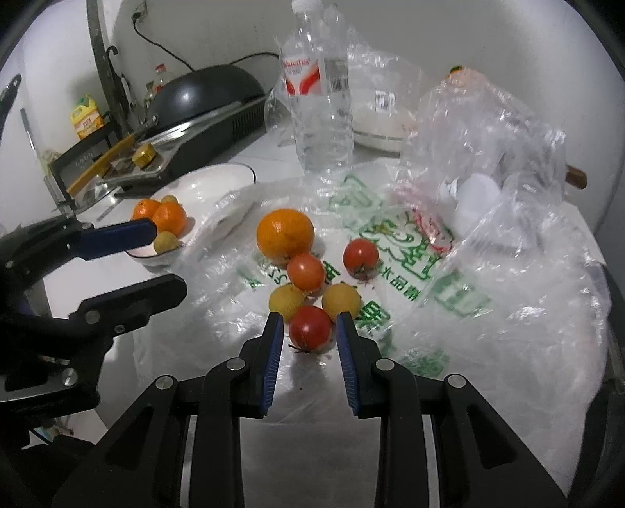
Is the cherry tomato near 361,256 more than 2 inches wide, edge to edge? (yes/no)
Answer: no
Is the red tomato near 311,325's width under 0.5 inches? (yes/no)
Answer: no
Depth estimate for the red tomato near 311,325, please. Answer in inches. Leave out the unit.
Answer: 5.1
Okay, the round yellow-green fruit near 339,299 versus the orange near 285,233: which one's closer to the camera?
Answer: round yellow-green fruit
